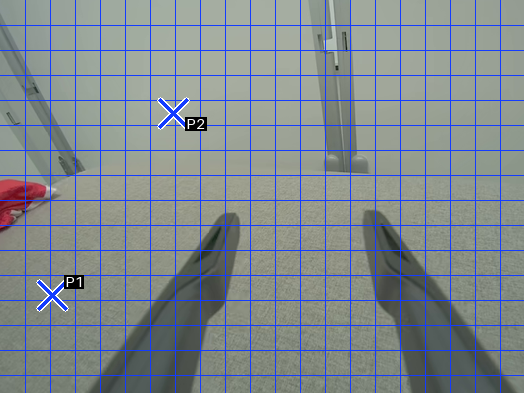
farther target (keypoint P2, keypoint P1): keypoint P2
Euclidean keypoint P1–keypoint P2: 69.5 centimeters
